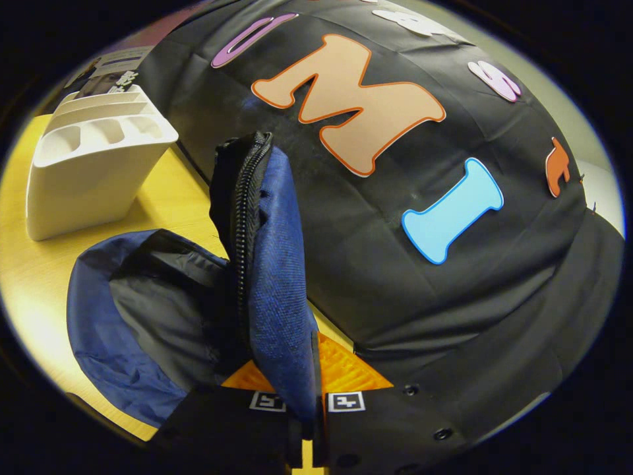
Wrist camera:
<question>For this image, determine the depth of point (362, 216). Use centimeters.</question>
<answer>46 cm</answer>
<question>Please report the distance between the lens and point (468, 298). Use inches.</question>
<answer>19 in</answer>
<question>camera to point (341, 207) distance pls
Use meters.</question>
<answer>0.47 m</answer>
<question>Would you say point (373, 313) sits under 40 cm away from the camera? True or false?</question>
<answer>false</answer>
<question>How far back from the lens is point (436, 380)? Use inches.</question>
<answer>20 in</answer>
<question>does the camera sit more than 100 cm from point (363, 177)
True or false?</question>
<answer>false</answer>
